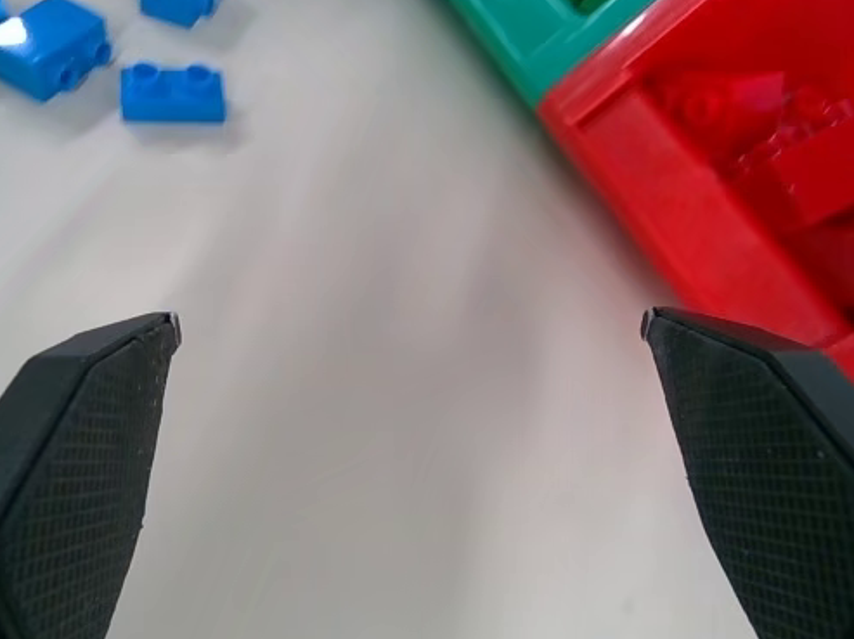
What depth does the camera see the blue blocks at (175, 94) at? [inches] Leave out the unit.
8.5
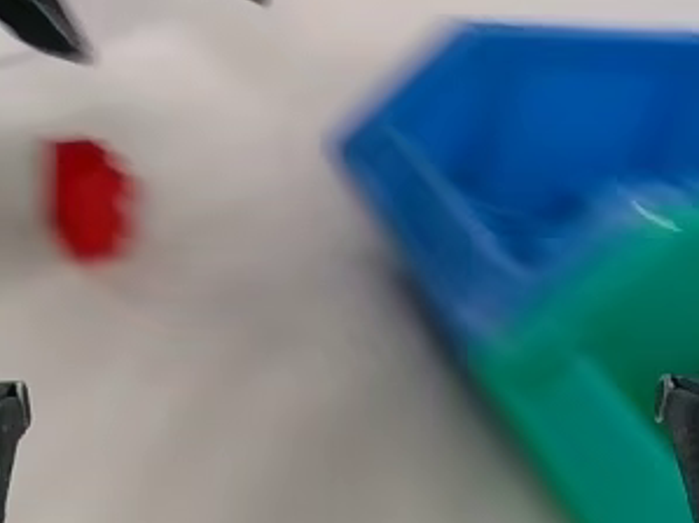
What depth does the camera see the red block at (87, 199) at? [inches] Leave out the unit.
11.6
